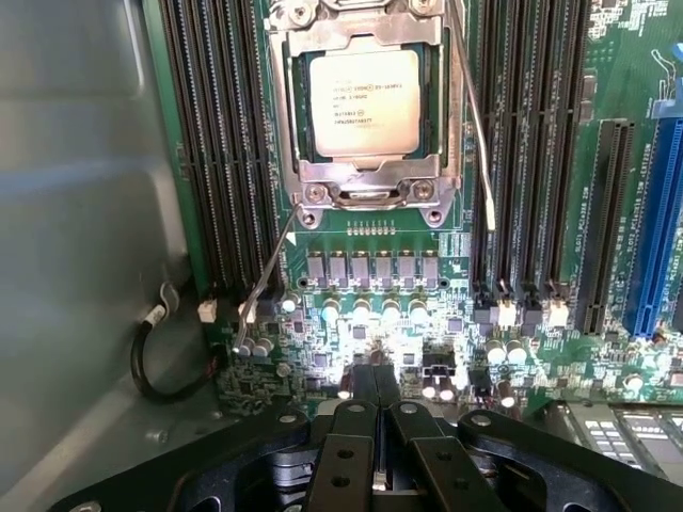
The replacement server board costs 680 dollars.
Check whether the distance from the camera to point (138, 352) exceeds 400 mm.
no
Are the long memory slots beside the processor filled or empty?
The memory slots look empty.
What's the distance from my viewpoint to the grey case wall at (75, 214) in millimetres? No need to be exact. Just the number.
143
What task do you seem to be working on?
Computer hardware assembly or servicing
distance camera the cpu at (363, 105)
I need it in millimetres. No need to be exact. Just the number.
165
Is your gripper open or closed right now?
Closed
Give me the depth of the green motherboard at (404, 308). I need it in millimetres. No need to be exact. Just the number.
201
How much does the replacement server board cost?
680 dollars
